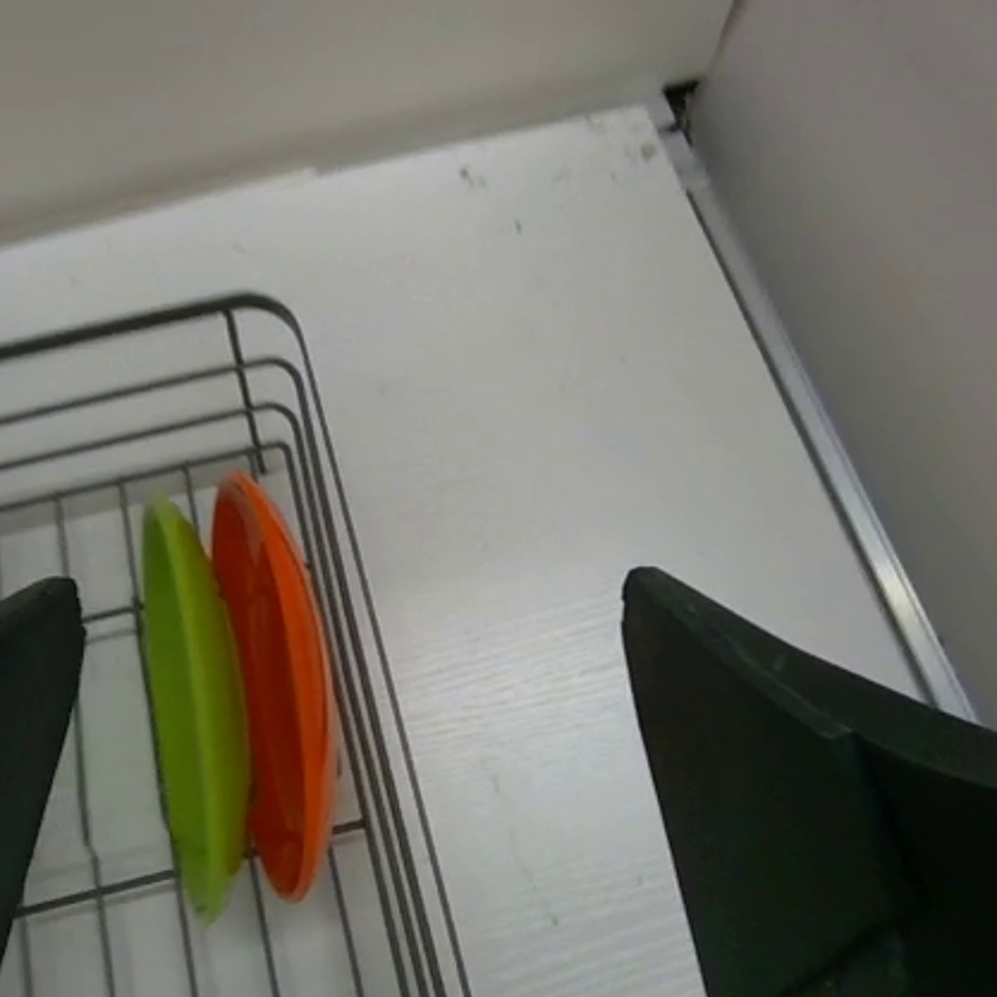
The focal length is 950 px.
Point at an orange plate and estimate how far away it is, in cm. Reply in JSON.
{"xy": [261, 572], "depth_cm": 29.6}
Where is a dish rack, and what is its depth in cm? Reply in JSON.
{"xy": [41, 441], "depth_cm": 46.0}
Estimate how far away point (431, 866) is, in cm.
37.5
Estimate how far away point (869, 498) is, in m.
0.454
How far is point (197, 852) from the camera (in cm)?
30.8
